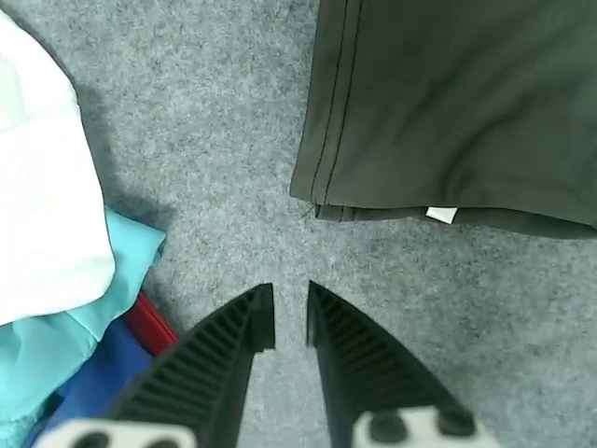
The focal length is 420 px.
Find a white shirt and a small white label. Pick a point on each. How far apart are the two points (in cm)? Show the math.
White shirt: pixel (37, 187), depth ≈ 19.6 cm
Small white label: pixel (440, 215), depth ≈ 21.4 cm
Gap in the image plane ≈ 19.3 cm
Depth gap = 21.4 − 19.6 = 1.8 cm
Straight-line distance = √(gap in the image plane² + depth gap²) = √(19.3² + 1.8²) = 19.4 cm
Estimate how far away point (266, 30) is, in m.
0.200
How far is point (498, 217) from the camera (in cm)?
21.7
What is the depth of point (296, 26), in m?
0.200
